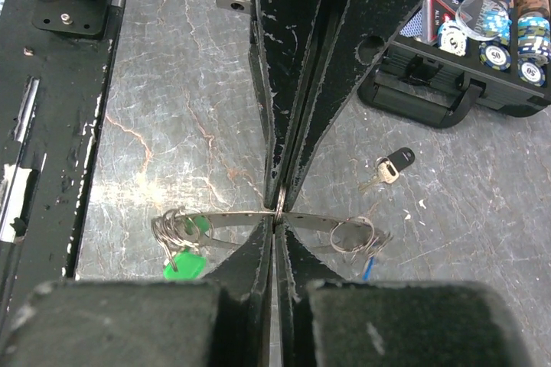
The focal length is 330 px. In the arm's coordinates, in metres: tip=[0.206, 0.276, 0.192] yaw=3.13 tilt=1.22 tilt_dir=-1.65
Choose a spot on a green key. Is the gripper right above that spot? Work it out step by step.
Green key: at (190, 263)
Going straight down, the gripper lands at: (240, 262)
Offset right in the image ~ -0.048 m
Offset up in the image ~ -0.002 m
Image right, in the arm's axes = (cos(yaw), sin(yaw)) = (cos(3.13), sin(3.13)) = (-1.000, 0.012)
Image up, in the arm's axes = (-sin(yaw), cos(yaw)) = (-0.012, -1.000)
Move = offset right * image right + offset up * image up = -0.048 * (-1.000, 0.012) + (-0.002) * (-0.012, -1.000) = (0.048, 0.001) m
Target = tip + move = (0.206, 0.276) + (0.048, 0.001) = (0.254, 0.277) m
Length of the move = sqrt(0.048**2 + 0.001**2) = 0.048 m
Lined up (within 0.02 m)? 0.048 >= 0.02, so no
